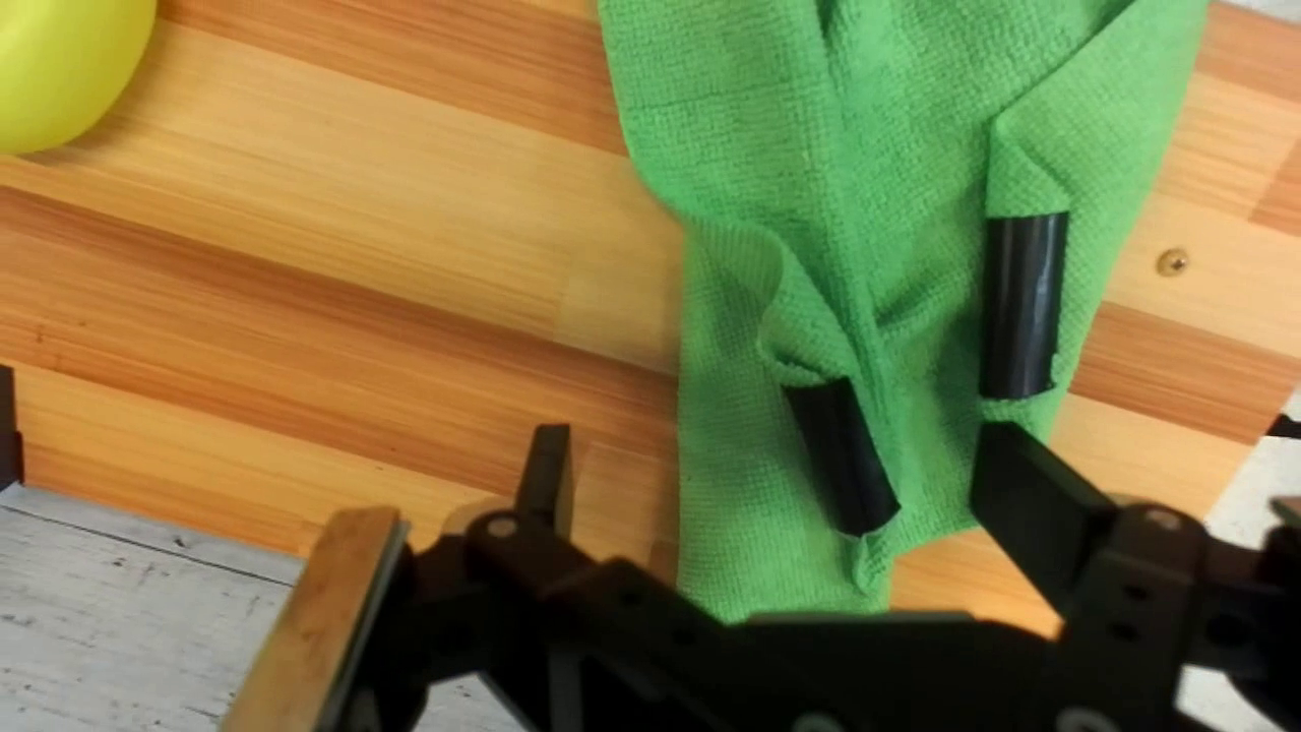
<question>Which direction, right or left, would a camera pan that heads away from the green cloth at column 847, row 125?
[A] left
[B] right</question>
<answer>A</answer>
<question>Pushing it away from the image centre, which direction does the black strip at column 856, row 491 go: right or left?
[A] left
[B] right</question>
<answer>B</answer>
<question>Which way does the black strip travel if it's shoved outward, away from the photo's middle, left or right?
[A] right
[B] left</question>
<answer>A</answer>
